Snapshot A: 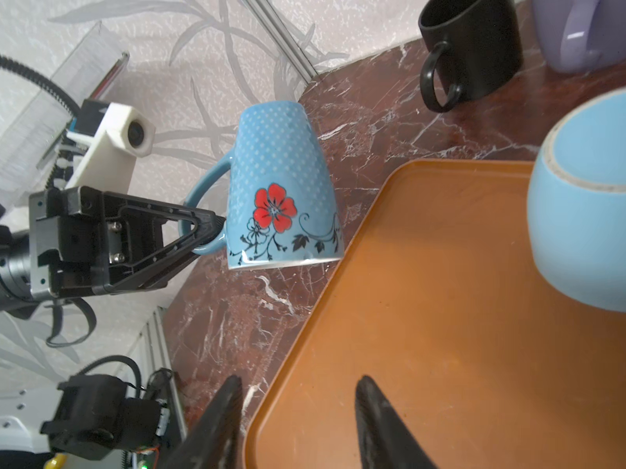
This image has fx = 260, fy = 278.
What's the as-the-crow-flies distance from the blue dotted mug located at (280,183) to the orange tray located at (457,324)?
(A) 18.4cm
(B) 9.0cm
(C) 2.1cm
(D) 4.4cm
A
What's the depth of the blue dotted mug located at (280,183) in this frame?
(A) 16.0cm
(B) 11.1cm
A
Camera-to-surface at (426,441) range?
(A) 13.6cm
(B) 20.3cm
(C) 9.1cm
B
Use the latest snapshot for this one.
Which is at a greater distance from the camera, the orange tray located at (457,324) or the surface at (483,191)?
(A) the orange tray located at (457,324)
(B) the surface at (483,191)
B
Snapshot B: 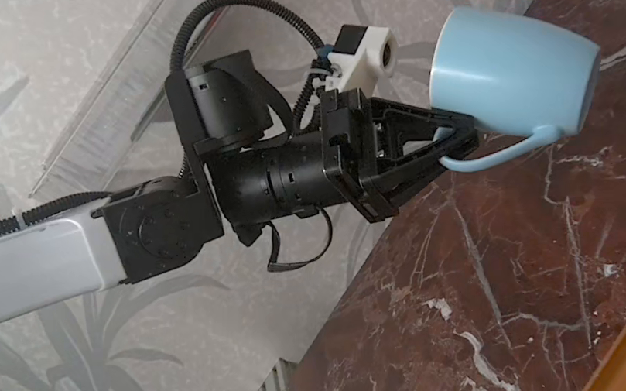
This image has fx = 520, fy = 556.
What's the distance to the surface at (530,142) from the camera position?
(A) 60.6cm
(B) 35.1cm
B
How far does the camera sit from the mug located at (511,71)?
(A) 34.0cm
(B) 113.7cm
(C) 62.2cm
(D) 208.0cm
A
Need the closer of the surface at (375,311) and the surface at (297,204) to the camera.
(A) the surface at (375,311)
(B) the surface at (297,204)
B
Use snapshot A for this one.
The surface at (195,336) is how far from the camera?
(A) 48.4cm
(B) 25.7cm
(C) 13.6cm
A
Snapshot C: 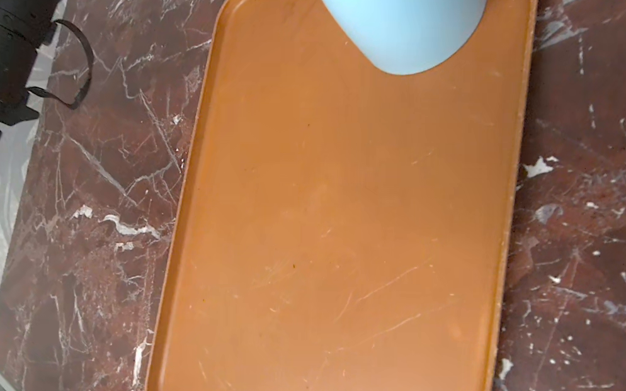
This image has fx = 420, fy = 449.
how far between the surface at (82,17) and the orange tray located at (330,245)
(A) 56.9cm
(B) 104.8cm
A
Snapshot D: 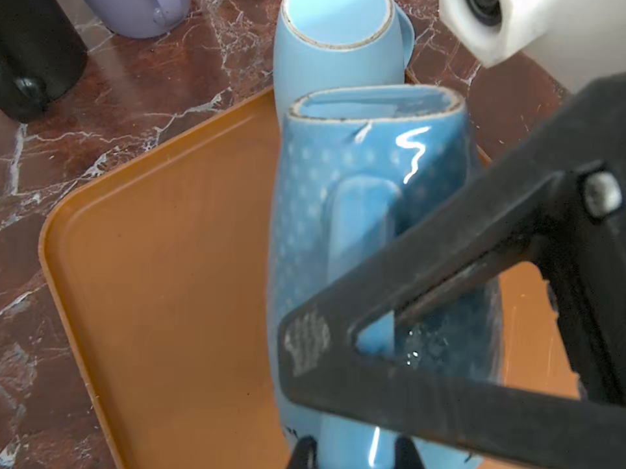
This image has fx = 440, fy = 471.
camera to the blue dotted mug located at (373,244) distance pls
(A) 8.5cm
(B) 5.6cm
A
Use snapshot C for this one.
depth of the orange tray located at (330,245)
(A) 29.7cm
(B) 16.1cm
A
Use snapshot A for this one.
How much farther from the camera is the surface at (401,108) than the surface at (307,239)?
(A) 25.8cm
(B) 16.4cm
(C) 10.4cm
A
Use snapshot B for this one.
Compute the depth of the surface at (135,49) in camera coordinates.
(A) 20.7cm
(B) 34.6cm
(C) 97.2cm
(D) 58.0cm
D
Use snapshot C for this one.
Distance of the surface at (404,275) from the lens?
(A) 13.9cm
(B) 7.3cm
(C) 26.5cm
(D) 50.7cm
C
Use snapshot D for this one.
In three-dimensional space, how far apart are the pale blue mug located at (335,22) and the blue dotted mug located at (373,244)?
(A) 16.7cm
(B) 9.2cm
A
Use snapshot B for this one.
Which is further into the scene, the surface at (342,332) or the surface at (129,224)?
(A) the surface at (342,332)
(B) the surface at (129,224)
A
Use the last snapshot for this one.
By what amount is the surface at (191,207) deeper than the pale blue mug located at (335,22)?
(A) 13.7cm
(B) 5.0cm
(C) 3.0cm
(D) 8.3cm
D
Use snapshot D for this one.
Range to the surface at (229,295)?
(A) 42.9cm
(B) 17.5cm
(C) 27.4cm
C
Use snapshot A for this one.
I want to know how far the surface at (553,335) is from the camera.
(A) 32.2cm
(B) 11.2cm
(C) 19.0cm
C
